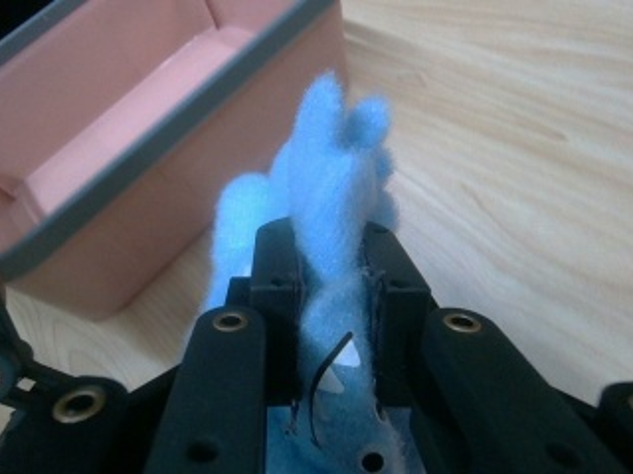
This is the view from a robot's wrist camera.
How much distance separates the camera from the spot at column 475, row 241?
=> Somewhere near 231 millimeters.
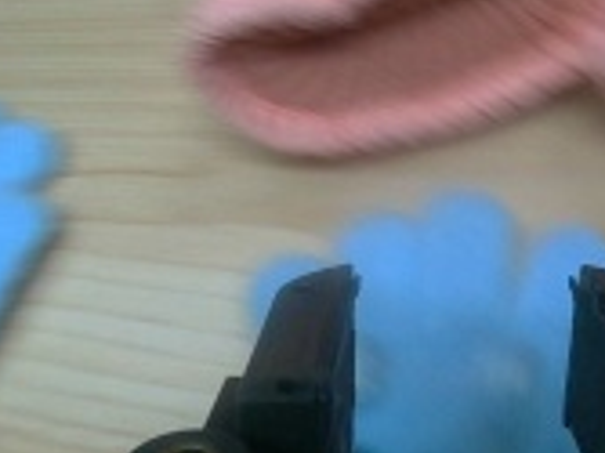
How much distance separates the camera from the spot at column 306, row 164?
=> Somewhere near 197 millimeters.
